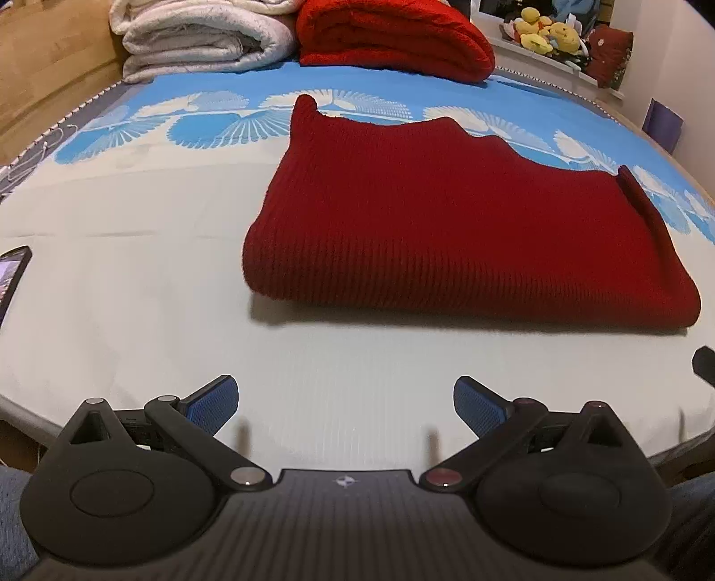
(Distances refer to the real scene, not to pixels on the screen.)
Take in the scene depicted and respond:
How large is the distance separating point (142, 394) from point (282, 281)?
0.417 ft

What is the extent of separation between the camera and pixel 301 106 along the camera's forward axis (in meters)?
0.337

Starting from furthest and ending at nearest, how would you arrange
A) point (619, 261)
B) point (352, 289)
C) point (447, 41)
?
1. point (447, 41)
2. point (619, 261)
3. point (352, 289)

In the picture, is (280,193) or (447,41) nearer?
(280,193)

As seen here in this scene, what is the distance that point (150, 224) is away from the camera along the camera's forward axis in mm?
305

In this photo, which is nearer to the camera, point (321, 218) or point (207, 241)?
point (321, 218)

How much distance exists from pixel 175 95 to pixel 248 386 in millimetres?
751

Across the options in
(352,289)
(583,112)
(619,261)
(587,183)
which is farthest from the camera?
(583,112)

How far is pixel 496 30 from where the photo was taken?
1.504 meters

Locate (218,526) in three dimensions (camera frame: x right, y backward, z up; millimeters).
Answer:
(-22, -44, -39)

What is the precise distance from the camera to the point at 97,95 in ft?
2.189

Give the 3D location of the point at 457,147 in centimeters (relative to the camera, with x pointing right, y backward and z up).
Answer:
(13.4, -36.5, 18.5)

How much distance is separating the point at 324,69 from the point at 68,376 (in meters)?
0.895

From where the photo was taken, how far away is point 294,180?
0.260 metres

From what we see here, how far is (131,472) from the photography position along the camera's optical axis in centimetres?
5.2

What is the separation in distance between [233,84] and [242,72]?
14.2 cm

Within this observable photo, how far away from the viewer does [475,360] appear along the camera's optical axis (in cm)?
22.7

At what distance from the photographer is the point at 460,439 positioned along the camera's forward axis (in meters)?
0.190

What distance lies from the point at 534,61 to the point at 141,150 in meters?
1.601

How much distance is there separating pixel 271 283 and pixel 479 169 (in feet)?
0.879

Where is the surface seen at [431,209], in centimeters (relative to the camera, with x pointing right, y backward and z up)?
(6.7, -26.2, 7.3)

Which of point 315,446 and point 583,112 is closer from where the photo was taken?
point 315,446

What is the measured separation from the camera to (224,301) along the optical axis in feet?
0.813
